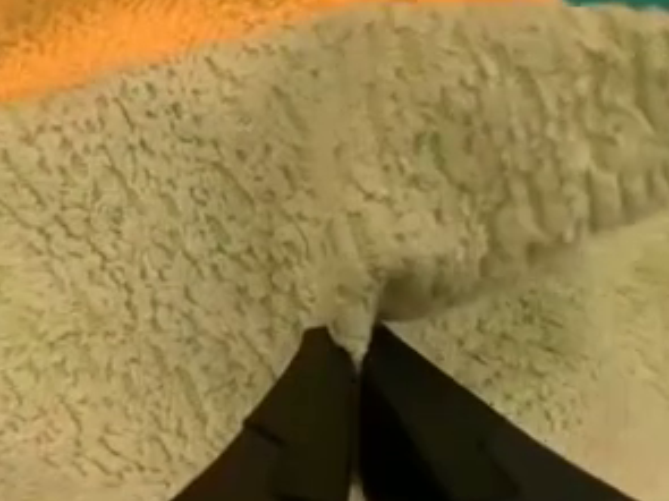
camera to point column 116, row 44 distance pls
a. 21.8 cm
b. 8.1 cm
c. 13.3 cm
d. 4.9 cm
c
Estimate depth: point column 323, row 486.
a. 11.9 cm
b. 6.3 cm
b
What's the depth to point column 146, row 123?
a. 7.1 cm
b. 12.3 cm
b
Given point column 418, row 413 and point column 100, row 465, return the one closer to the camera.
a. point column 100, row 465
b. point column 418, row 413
b
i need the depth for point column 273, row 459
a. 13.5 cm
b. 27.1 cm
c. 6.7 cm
c
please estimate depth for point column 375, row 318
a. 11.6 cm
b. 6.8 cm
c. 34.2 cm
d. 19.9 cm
a
